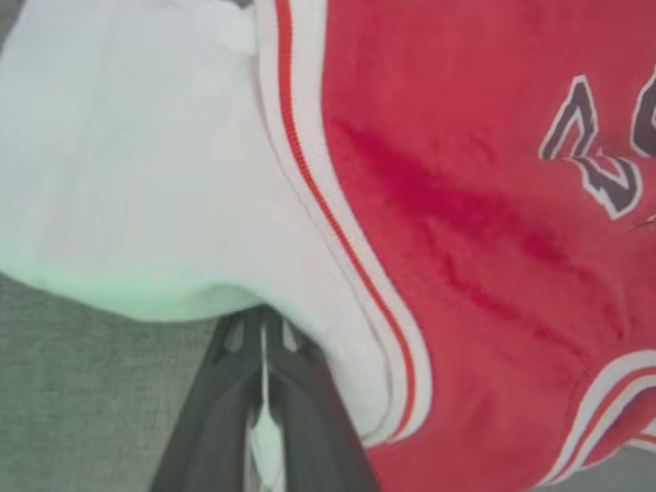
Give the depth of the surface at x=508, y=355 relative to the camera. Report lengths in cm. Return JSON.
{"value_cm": 15.1}
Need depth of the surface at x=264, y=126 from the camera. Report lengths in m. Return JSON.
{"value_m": 0.110}
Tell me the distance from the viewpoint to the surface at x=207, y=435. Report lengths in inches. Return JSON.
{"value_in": 2.5}
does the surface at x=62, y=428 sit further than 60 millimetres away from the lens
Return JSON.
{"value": true}
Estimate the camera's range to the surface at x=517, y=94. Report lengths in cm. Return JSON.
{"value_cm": 14.5}
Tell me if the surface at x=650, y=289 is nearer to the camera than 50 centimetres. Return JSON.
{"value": true}
